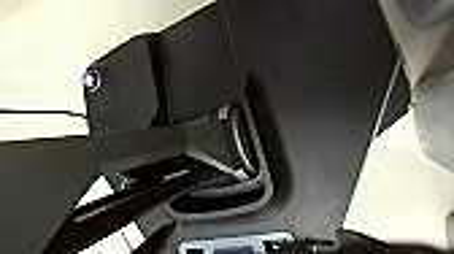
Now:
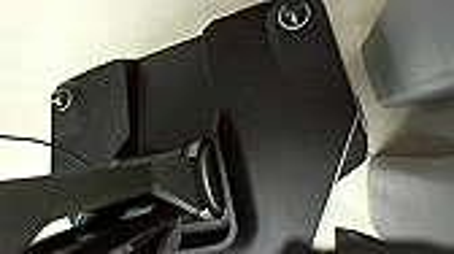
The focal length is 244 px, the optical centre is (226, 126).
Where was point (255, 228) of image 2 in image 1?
[290, 186]
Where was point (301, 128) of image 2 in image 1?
[334, 82]
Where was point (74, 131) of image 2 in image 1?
[107, 109]
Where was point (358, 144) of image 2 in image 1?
[398, 94]
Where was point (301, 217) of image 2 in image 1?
[338, 173]
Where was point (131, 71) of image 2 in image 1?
[153, 45]
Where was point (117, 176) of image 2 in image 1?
[153, 138]
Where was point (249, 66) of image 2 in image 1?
[273, 22]
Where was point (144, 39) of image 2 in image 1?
[159, 14]
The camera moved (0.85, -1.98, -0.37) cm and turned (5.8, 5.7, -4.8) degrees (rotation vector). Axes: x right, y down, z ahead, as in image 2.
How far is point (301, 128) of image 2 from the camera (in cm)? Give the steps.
In image 1: (334, 82)
Lens distortion: small
With the camera's turn undone = (334, 82) rotated by (-5.8, -5.7, 4.8) degrees = (307, 116)
Disparity in y = 116 − 128 = -12 px
Pixels from centre = 116 − 126 = -10 px
Depth = (focal length × move down − pixels from centre × move ahead) / disparity = (244 × (-1.98) − (-10) × (-0.37)) / (-12) = (-483.12 − 3.7) / (-12) = -486.82 / (-12) = 40.6 cm
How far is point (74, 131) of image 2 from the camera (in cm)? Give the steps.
In image 1: (107, 109)
Lens distortion: small
With the camera's turn undone = (107, 109) rotated by (-5.8, -5.7, 4.8) degrees = (77, 122)
Disparity in y = 122 − 131 = -9 px, too small to triangulate
Estimated depth ≈ 55.4 cm
